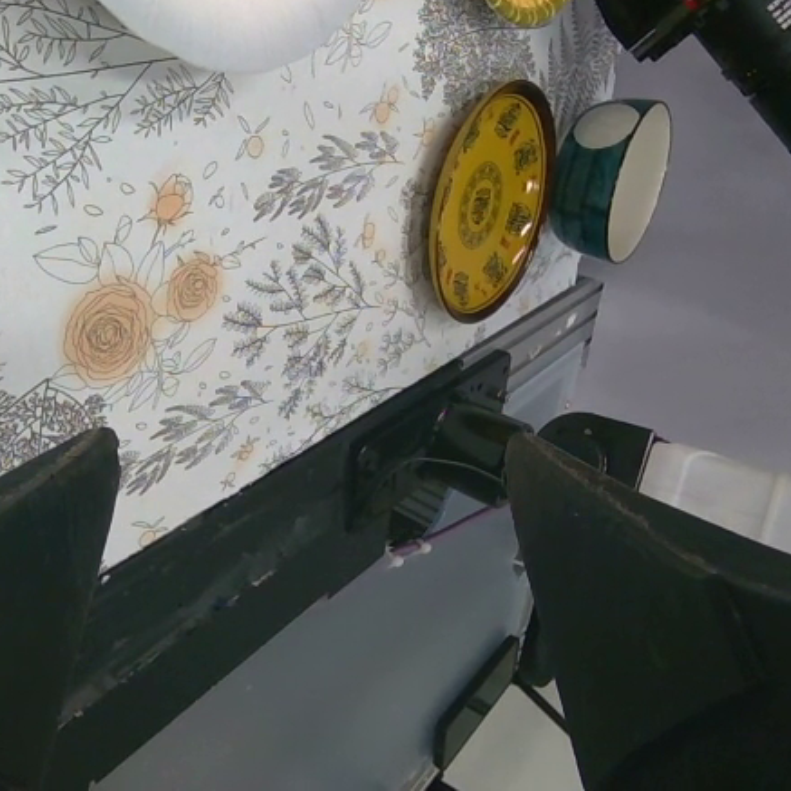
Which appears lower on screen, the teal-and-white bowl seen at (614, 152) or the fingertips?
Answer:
In the image, the fingertips appear lower than the teal-and-white bowl seen at (614, 152).
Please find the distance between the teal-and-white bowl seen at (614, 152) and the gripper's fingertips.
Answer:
The fingertips are 40.0 cm from the teal-and-white bowl seen at (614, 152).
